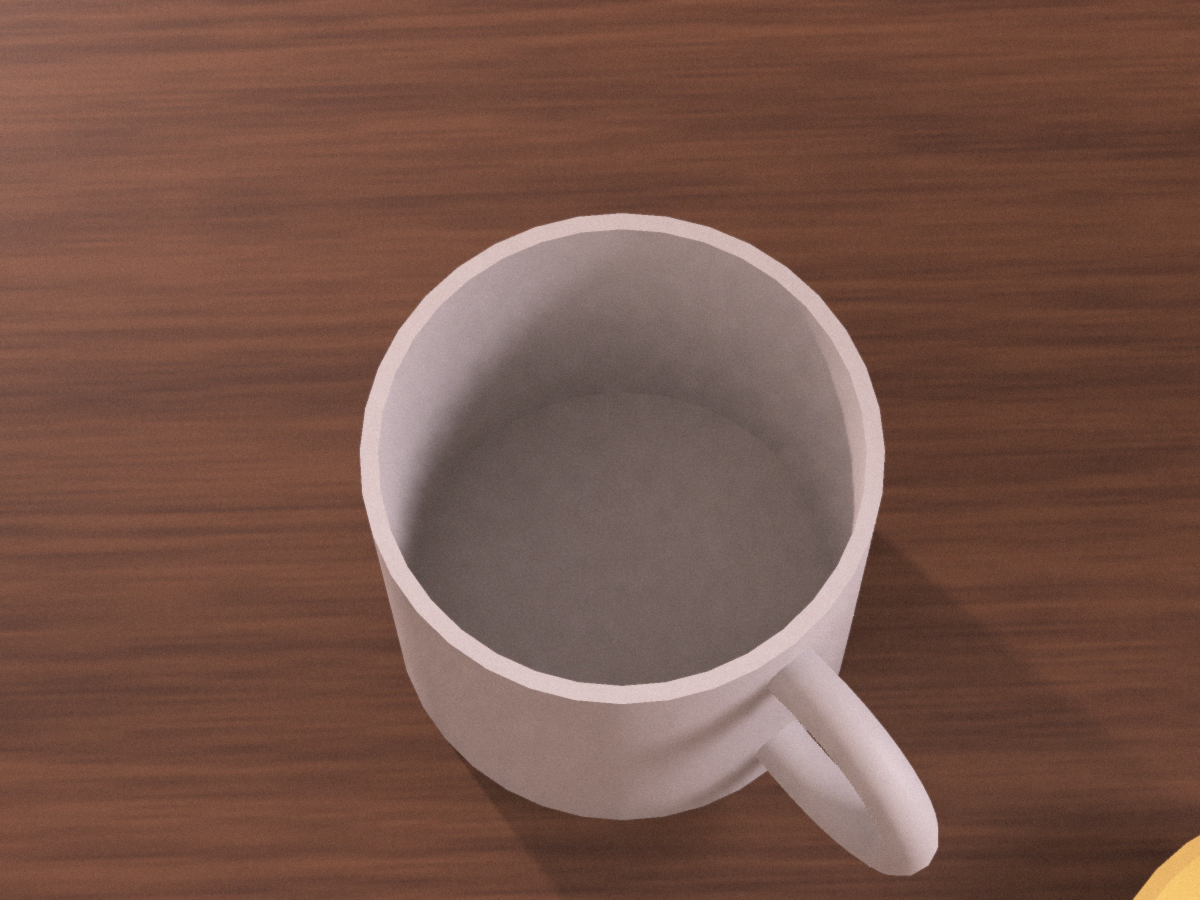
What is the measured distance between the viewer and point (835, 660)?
0.516 meters

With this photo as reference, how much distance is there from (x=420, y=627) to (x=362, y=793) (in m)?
0.072

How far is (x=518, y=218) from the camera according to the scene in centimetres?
57.7

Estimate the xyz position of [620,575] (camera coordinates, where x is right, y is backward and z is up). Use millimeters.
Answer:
(4, -545, -24)

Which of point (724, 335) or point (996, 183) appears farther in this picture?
point (996, 183)

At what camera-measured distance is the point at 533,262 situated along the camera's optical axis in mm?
495

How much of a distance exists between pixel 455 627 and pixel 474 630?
0.077m

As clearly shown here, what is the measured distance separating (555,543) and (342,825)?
0.066 meters

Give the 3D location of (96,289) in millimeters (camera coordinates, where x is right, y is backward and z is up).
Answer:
(-100, -572, 32)

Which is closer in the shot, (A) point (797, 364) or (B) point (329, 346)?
(A) point (797, 364)

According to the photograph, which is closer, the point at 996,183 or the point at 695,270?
the point at 695,270

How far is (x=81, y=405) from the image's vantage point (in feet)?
1.848

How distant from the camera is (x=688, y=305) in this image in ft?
1.690

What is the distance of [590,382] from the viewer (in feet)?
1.813

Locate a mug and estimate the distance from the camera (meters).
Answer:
(638, 529), 0.549 meters

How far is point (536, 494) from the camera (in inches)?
21.71

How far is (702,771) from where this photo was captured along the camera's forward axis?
509mm

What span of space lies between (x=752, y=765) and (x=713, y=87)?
0.146 metres
